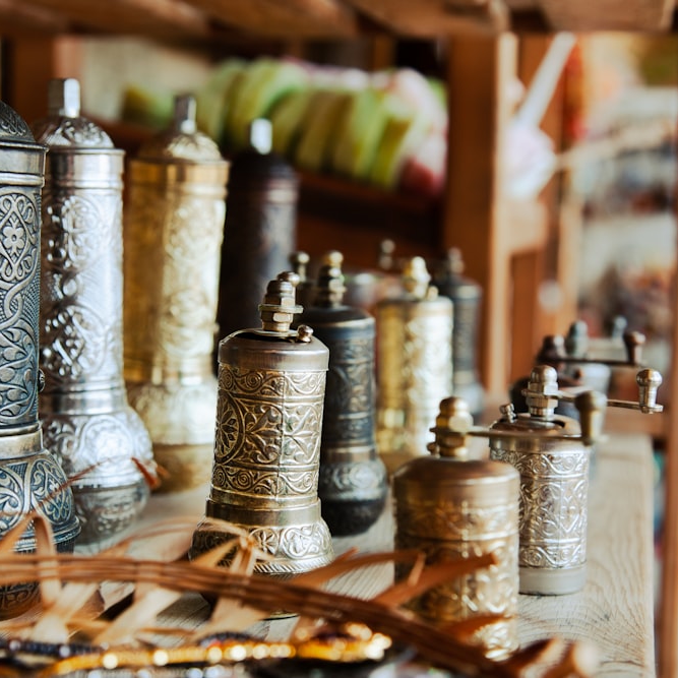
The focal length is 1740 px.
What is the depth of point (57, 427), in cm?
80.3
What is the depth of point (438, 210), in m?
1.231
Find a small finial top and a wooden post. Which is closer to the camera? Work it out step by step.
Small finial top: pixel (280, 304), depth ~ 72.0 cm
Wooden post: pixel (481, 186), depth ~ 118.8 cm
Depths: 72.0 < 118.8
Answer: small finial top
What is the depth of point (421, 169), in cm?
122.3
